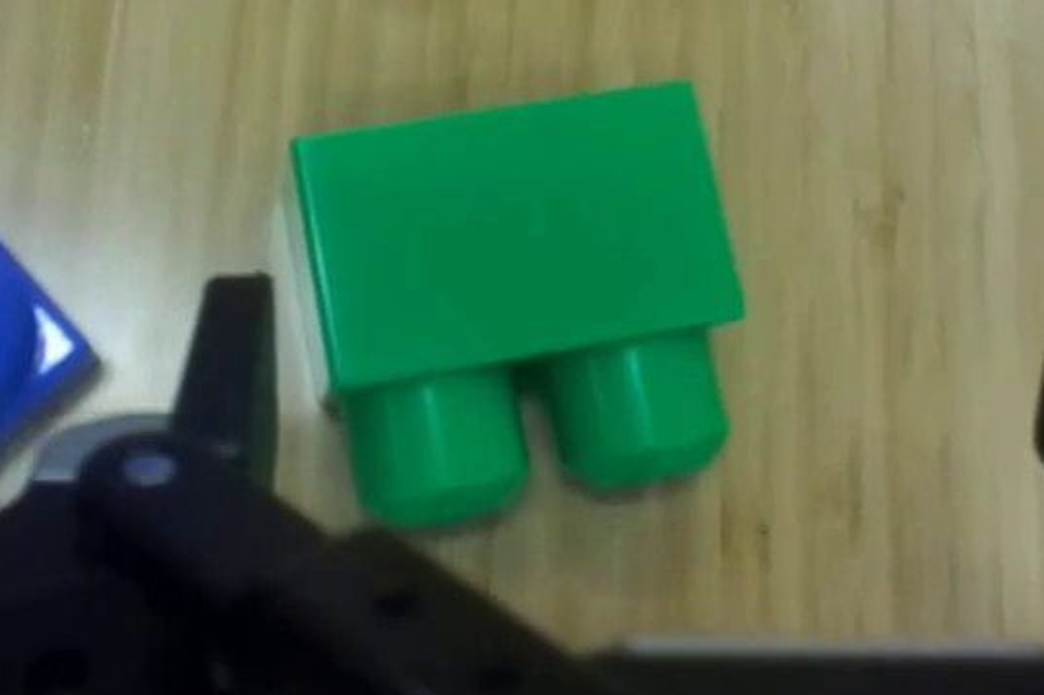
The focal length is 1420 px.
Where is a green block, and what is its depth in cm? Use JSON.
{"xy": [512, 225], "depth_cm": 20.8}
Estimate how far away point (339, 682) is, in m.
0.086
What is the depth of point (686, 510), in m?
0.237
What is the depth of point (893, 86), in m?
0.258
